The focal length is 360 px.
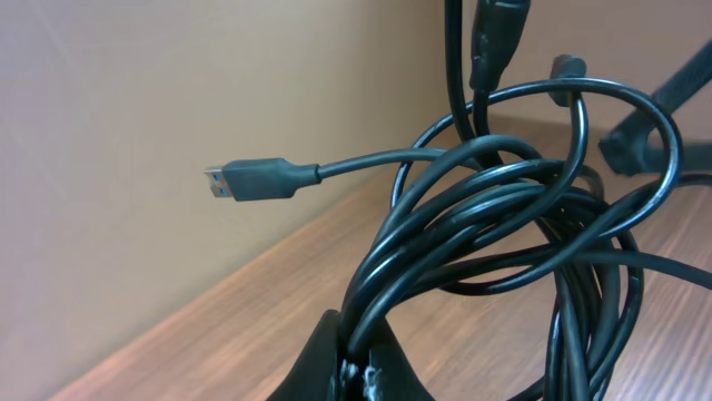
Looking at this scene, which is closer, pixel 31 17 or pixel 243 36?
pixel 31 17

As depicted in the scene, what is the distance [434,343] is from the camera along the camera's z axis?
44.3cm

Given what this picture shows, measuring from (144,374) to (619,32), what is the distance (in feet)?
3.207

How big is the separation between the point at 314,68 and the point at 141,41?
277mm

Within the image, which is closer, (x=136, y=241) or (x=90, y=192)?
(x=90, y=192)

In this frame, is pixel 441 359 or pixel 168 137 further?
pixel 168 137

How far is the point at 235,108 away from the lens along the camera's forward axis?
0.586 meters

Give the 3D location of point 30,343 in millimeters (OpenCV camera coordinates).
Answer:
(-452, 196, 495)

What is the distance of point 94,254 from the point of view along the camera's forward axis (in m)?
0.515

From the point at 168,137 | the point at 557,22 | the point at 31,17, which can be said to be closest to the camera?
the point at 31,17

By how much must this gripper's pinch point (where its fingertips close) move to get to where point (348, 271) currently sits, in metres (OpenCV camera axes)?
(-0.012, 0.079, 0.492)

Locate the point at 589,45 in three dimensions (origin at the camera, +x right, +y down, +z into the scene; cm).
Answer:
(45.7, -30.8, 70.2)

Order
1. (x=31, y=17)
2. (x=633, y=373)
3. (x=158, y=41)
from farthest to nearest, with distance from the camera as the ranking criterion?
1. (x=158, y=41)
2. (x=31, y=17)
3. (x=633, y=373)

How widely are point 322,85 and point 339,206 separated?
243mm

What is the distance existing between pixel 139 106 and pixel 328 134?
33.1 centimetres

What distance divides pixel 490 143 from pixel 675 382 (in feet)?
1.380

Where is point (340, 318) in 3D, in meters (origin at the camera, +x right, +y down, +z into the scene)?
(-0.004, 0.027, 0.084)

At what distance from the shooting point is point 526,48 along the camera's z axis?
2.593 ft

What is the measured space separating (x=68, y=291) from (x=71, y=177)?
166 mm

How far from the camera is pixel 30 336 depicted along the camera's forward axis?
1.617 ft

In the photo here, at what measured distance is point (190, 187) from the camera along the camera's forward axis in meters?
0.576

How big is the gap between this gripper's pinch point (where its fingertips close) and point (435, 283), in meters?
0.025

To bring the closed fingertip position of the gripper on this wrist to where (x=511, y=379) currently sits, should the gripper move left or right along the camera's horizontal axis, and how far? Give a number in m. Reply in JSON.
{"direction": "right", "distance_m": 0.168}

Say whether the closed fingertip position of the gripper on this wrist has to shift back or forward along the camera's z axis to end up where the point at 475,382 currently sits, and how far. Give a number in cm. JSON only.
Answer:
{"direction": "forward", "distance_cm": 29.7}

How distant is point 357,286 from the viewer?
0.284 feet

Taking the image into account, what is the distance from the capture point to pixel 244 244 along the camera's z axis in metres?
0.668

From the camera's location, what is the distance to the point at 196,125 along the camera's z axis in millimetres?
555
